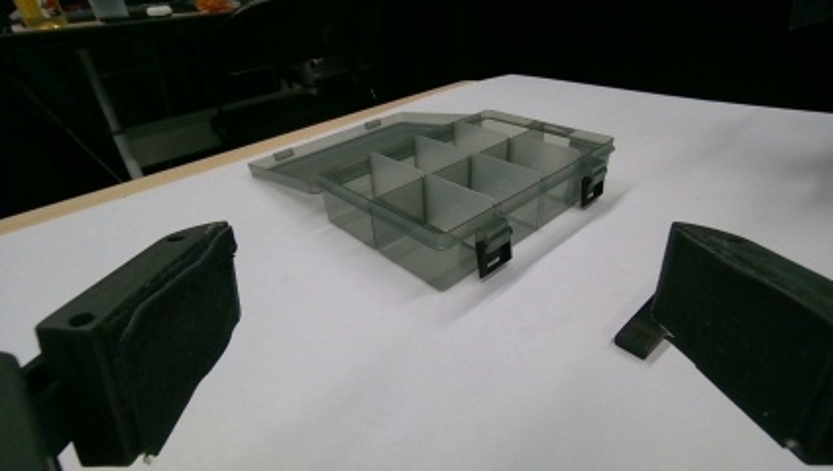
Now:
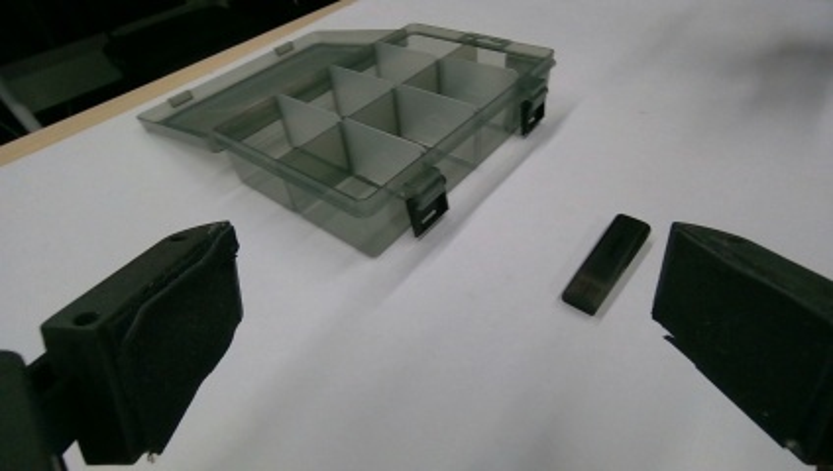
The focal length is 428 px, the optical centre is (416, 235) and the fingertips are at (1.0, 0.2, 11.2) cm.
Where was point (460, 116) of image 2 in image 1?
[528, 181]
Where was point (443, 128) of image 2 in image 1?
[510, 192]
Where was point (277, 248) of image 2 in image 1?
[354, 276]
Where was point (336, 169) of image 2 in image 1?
[414, 217]
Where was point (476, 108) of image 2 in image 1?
[542, 176]
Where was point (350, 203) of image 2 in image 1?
[430, 236]
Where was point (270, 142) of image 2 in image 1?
[360, 191]
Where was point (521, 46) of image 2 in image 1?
[584, 133]
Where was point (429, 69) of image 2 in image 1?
[501, 145]
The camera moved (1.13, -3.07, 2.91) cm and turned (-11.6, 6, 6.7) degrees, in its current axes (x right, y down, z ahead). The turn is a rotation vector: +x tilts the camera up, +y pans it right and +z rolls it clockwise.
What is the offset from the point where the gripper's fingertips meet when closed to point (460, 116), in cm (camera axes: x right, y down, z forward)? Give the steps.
In image 1: (528, 181)
Lens distortion: small
Corrected for the turn = (528, 181) rotated by (11.6, -6, -6.7) degrees = (473, 81)
Parallax in y = 81 - 116 = -35 px
Pixels from centre = 81 - 235 = -154 px
Depth = (focal length * move down - pixels from centre * move ahead) / parallax = (428 * (-3.07) - (-154) * 2.91) / (-35) = (-1313.96 - (-448.14)) / (-35) = -865.82 / (-35) = 24.7 cm
Right of the camera = (x - centre x) * depth / focal length = (460 - 416) * 24.7 / 428 = 2.5 cm
Down from the camera = (y - centre y) * depth / focal length = (116 - 235) * 24.7 / 428 = -6.9 cm
Offset = (right, down, depth) - fingertips = (2.5, -6.9, 24.7) - (1.0, 0.2, 11.2) = (1.5, -7.1, 13.5) cm
Between the fingers? no
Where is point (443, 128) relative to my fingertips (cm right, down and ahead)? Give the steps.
In image 1: (510, 192)
Lens distortion: small
Corrected for the turn = (510, 192) rotated by (11.6, -6, -6.7) degrees = (456, 94)
Parallax in y = 94 - 128 = -34 px
Pixels from centre = 94 - 235 = -141 px
Depth = (focal length * move down - pixels from centre * move ahead) / parallax = (428 * (-3.07) - (-141) * 2.91) / (-34) = (-1313.96 - (-410.31)) / (-34) = -903.65 / (-34) = 26.6 cm
Right of the camera = (x - centre x) * depth / focal length = (443 - 416) * 26.6 / 428 = 1.7 cm
Down from the camera = (y - centre y) * depth / focal length = (128 - 235) * 26.6 / 428 = -6.7 cm
Offset = (right, down, depth) - fingertips = (1.7, -6.7, 26.6) - (1.0, 0.2, 11.2) = (0.7, -6.9, 15.4) cm
Between the fingers? no
